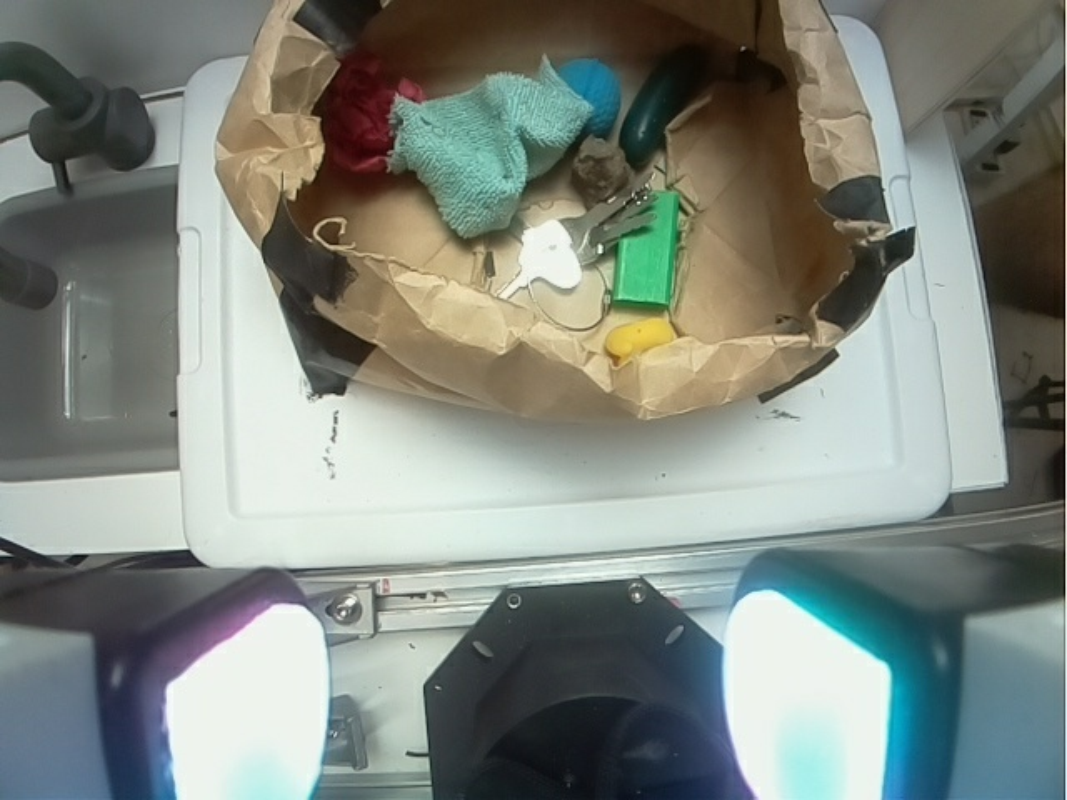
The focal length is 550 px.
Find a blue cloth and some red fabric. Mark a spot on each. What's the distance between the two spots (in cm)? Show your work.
Blue cloth: pixel (484, 140), depth: about 26.5 cm
Red fabric: pixel (359, 112), depth: about 25.9 cm
Offset in the image plane: about 6.2 cm
Depth offset = 26.5 - 25.9 = 0.6 cm
Distance = sqrt(offset in the image plane^2 + depth offset^2) = sqrt(6.2^2 + 0.6^2) = 6.2 cm
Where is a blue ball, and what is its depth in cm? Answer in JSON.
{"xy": [589, 85], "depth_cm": 26.5}
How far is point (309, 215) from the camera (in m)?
0.284
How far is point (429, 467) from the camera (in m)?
0.284
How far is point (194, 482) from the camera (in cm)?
28.3
